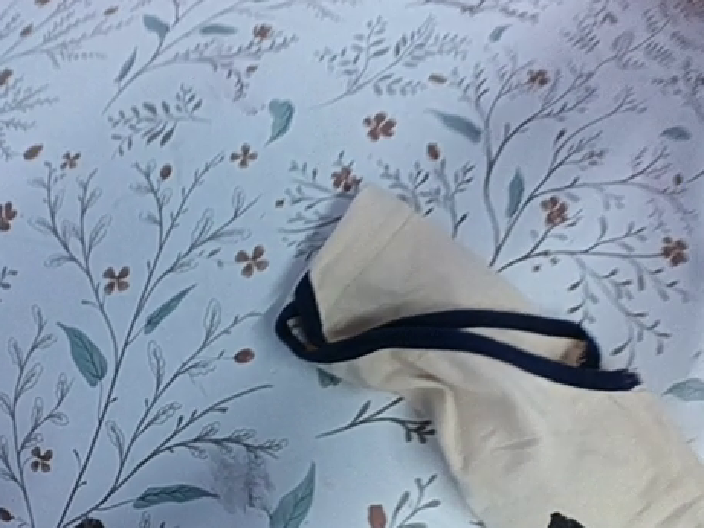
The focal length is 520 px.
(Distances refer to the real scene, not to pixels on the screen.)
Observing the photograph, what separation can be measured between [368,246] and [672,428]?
151 millimetres

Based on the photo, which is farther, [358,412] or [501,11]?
[501,11]

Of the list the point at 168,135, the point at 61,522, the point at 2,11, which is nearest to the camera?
the point at 61,522

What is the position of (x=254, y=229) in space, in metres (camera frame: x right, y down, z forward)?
(-0.043, -0.015, 0.228)

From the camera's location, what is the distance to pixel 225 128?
248 mm

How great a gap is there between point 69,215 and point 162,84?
8.7 cm

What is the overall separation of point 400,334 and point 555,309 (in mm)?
83

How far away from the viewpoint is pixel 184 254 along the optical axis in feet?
0.728

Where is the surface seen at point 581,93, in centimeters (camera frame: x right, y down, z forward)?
(13.4, -10.0, 27.4)

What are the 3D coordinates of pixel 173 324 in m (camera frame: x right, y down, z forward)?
(-0.075, 0.025, 0.210)

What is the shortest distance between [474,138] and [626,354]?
130mm

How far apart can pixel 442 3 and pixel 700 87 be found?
0.187 meters

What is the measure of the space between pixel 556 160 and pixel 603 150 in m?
0.034

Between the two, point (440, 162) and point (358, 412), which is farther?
point (440, 162)

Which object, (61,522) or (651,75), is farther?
(651,75)

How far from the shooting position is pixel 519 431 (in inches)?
6.67

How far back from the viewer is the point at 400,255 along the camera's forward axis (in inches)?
8.73

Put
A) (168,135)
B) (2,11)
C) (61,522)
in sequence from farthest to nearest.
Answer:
1. (2,11)
2. (168,135)
3. (61,522)

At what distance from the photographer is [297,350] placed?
194 mm

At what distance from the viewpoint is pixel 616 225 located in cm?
24.3

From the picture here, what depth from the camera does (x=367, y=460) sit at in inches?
7.68

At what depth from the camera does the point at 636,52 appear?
29.5 cm

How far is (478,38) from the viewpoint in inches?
11.16
